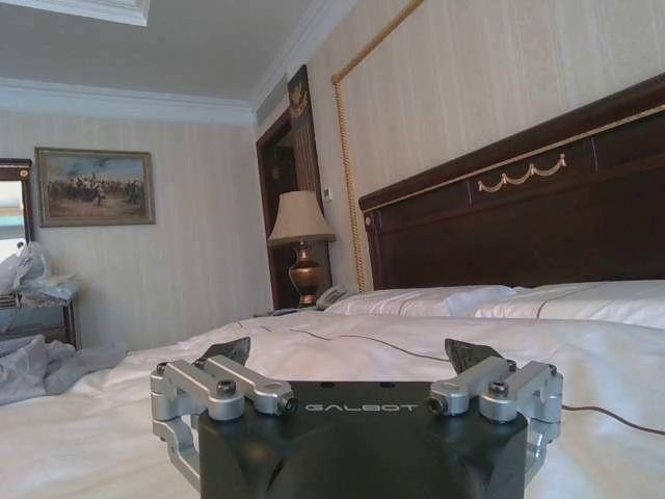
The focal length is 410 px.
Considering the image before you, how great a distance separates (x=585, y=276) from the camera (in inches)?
48.32

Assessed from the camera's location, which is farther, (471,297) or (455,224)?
(455,224)

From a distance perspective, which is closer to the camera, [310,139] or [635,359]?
[635,359]

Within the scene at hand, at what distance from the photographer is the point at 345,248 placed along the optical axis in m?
2.565

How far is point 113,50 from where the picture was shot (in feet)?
9.207

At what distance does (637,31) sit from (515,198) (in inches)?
21.63

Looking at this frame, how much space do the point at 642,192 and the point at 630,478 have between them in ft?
3.514

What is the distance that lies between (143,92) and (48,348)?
2.958m

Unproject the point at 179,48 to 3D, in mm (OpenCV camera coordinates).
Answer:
(-1063, -1450, 2890)

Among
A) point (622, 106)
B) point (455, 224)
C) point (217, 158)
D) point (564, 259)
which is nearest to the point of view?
point (622, 106)

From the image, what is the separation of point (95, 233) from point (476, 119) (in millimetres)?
2923

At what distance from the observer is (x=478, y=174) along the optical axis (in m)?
1.545

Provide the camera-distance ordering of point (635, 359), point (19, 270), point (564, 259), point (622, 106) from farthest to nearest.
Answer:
point (19, 270), point (564, 259), point (622, 106), point (635, 359)

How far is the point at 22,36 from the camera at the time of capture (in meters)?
2.561

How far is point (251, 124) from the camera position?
12.820 ft

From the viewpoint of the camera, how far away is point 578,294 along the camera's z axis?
91.8cm

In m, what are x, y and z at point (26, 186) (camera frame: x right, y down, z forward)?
(-2.231, -0.477, 2.984)

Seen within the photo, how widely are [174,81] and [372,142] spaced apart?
2029 millimetres

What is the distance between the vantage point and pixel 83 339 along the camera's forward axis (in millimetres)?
3069

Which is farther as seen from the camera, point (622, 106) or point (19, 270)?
point (19, 270)

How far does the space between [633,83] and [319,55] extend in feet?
6.588

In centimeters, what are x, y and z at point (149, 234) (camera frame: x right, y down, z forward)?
(-148.8, -13.9, 337.5)

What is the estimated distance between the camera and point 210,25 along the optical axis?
2682mm
